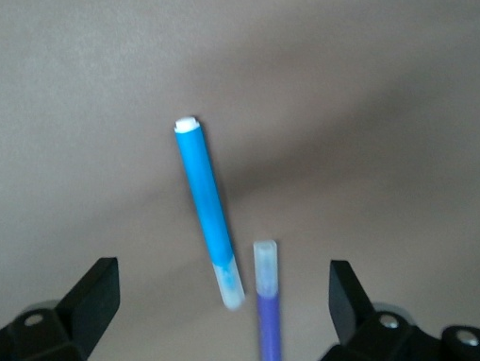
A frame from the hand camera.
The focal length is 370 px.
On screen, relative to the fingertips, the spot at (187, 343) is lower.
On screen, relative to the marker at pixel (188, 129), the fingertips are lower.
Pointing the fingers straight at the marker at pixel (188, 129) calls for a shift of 2.7 cm left and 5.6 cm up.
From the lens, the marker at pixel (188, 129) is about 21.9 cm away.
